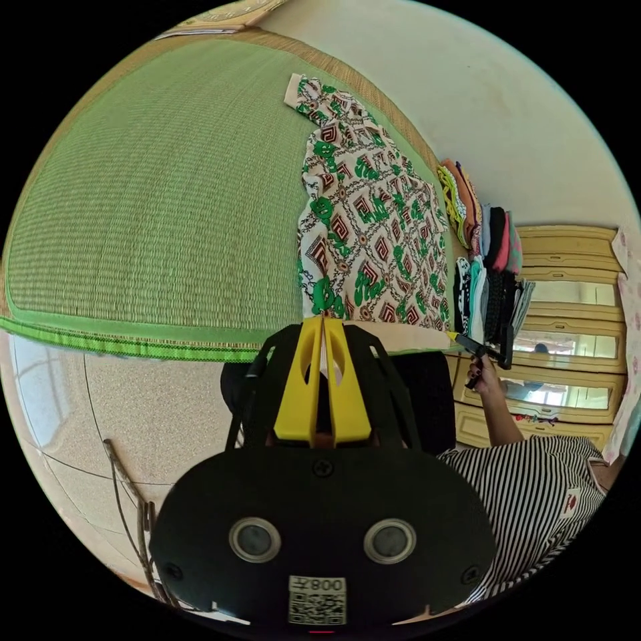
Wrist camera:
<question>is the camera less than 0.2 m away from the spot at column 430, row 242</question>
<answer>Nope.</answer>
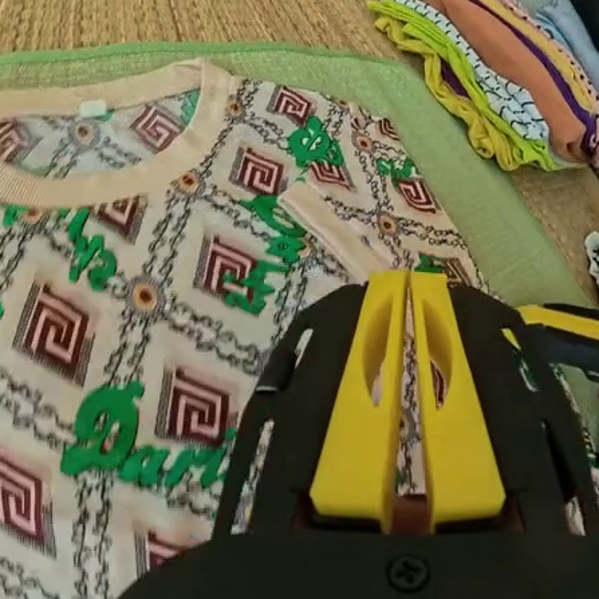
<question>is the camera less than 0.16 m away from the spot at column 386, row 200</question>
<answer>Nope.</answer>
